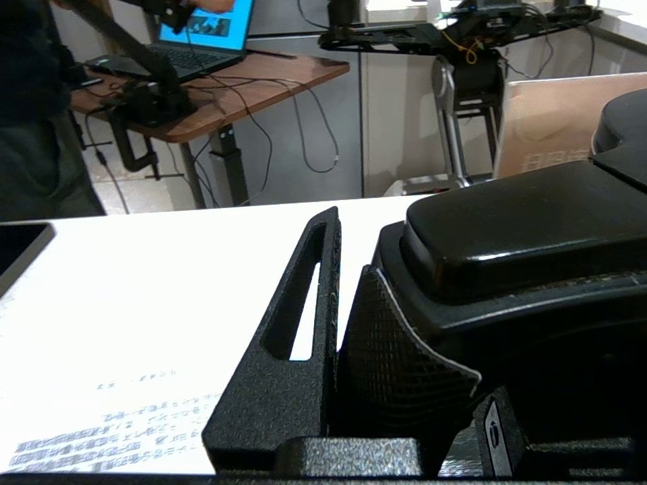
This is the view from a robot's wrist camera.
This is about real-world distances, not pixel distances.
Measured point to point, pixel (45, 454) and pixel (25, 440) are 0.017 meters apart.
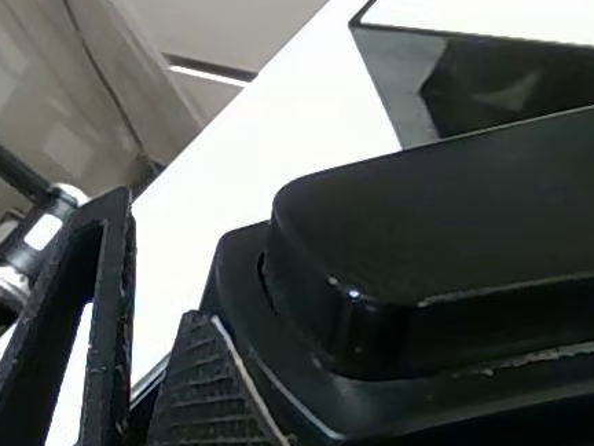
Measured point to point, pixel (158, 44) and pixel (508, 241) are 1.476 meters apart.
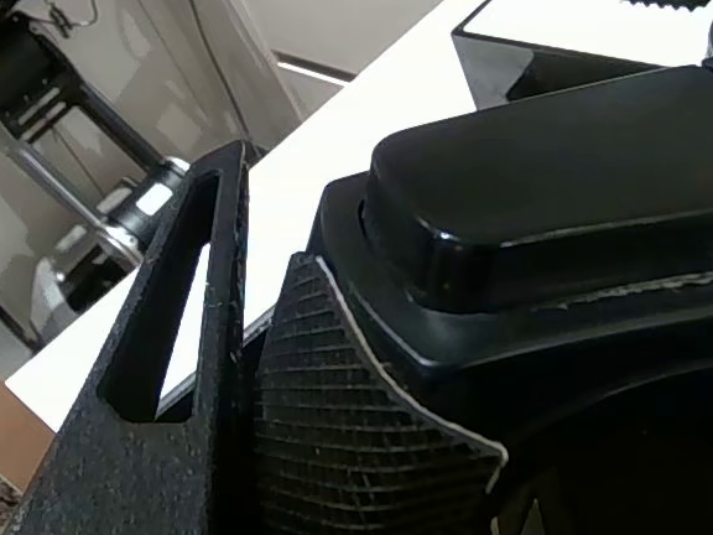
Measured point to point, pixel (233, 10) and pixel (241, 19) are 0.023 meters apart.
